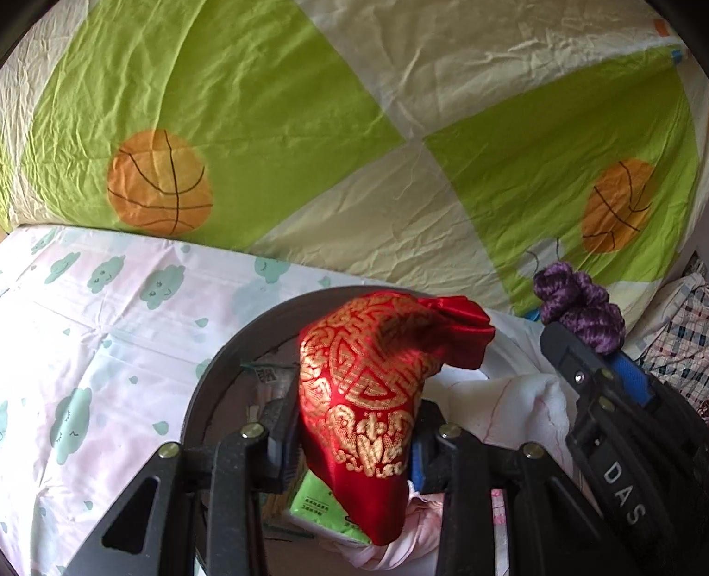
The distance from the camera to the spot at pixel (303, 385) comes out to 0.09 m.
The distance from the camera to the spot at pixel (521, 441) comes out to 0.14 m.
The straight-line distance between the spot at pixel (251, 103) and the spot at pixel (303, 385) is 0.22 m.
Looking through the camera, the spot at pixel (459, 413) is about 0.17 m away.
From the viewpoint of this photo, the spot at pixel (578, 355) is 0.09 m away.
